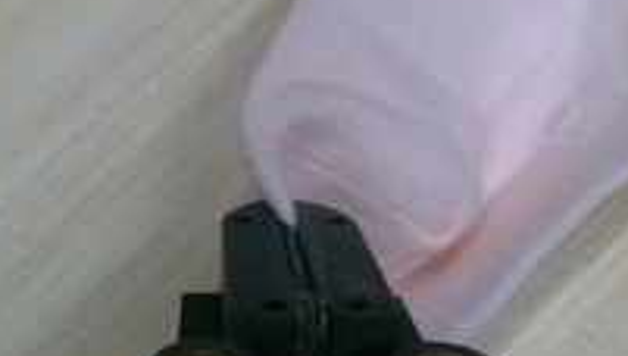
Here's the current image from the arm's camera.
Of the pair the spot at pixel (298, 313) and the spot at pixel (560, 129), the one farther out is the spot at pixel (560, 129).
The distance from the spot at pixel (560, 129) to the spot at pixel (542, 95) is 0.7 centimeters.
The actual distance between the spot at pixel (45, 42) and the spot at pixel (298, 313) is close to 8.3 centimeters.
The distance between the lens and the spot at pixel (542, 95) is 12.6 centimeters.
Relative to the camera, the spot at pixel (45, 42) sits at a depth of 12.9 centimeters.
